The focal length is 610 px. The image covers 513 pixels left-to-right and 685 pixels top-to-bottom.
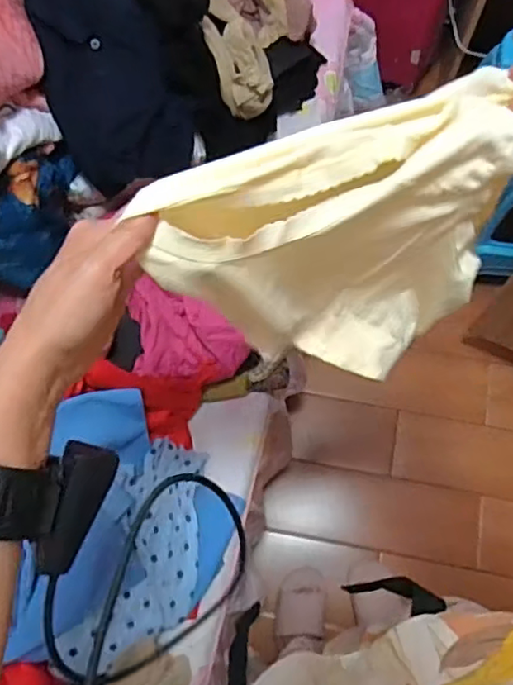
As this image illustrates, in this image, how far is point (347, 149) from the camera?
1.200 ft

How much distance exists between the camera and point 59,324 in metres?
0.327

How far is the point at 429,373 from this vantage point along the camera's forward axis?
1.495m

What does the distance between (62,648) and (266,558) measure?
65.1 cm

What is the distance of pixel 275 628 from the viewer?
1290 mm

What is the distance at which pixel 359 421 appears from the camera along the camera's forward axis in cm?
143.7

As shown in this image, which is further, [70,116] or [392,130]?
[70,116]

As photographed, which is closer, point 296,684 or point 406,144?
point 296,684

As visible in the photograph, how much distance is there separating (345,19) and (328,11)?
0.050m

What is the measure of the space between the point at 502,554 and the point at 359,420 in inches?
16.61

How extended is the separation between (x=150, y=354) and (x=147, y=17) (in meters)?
0.467

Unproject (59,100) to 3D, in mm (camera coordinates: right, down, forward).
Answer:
(-241, -299, 748)

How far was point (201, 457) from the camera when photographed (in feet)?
2.890

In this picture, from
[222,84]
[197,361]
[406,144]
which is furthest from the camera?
[222,84]

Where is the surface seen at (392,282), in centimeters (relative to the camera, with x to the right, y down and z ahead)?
(11.2, -5.0, 49.2)

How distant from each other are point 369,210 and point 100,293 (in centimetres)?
17.3

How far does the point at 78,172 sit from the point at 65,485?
52.7cm

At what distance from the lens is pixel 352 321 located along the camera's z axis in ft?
1.730

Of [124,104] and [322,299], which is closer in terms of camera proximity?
[322,299]

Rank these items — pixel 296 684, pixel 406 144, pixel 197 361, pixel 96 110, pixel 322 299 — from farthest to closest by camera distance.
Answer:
pixel 197 361, pixel 96 110, pixel 322 299, pixel 406 144, pixel 296 684

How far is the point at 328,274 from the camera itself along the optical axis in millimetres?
484

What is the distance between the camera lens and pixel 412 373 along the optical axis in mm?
1512

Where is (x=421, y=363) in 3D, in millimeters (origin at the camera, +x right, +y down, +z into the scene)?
(408, 49, 1493)
